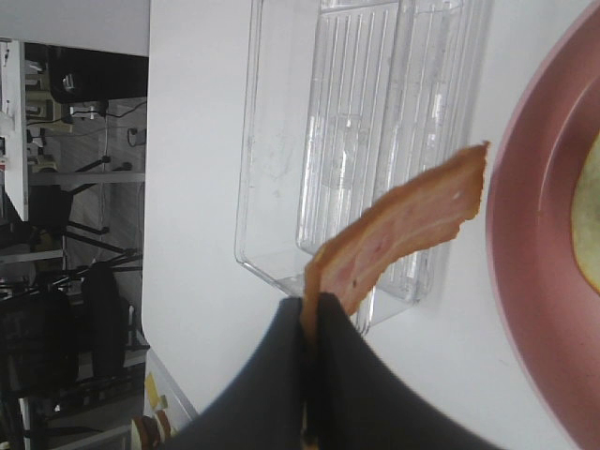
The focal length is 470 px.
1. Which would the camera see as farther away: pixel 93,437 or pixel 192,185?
Pixel 93,437
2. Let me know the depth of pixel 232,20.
Around 16.8 inches
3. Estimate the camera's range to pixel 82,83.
Around 51.3 inches
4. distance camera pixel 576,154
Around 7.4 inches
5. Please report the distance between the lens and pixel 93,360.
Around 93.6 inches
